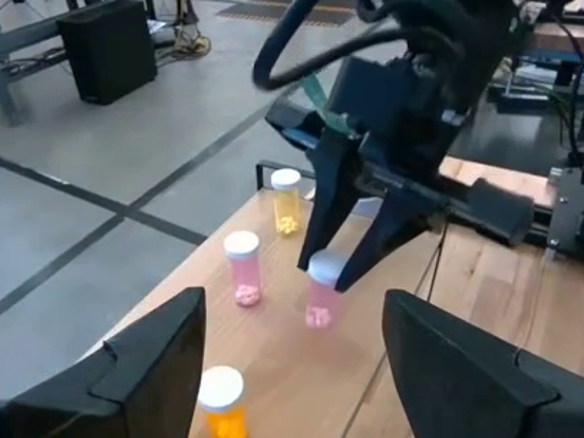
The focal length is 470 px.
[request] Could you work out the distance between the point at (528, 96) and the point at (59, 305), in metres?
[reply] about 2.492 metres
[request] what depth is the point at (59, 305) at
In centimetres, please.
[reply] about 173.3 centimetres
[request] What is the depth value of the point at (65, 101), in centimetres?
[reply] about 331.6 centimetres
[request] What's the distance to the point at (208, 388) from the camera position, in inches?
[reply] about 9.9 inches
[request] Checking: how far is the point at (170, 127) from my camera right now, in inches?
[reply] about 116.1 inches
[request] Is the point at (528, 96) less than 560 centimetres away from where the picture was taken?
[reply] yes
